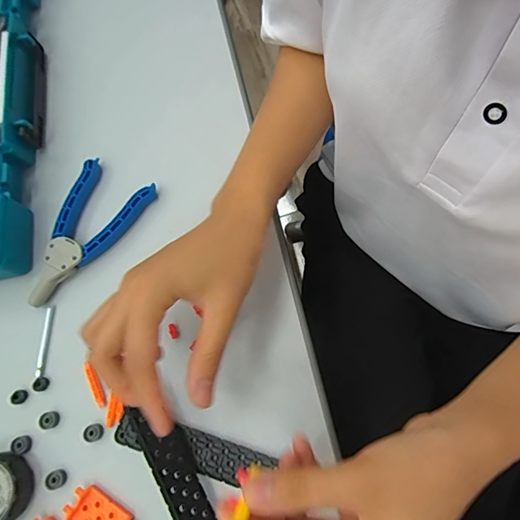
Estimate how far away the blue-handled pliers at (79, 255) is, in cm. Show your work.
Edges: (101, 163), (29, 303)
Actual size across the view ≈ 13.6 cm
Size in pixels = √((101 - 29)² + (303 - 163)²) = 157 px
Focal length ≈ 410 px
Depth = focal length × actual size / size in pixels = 410 × 13.6 / 157 = 35.5 cm
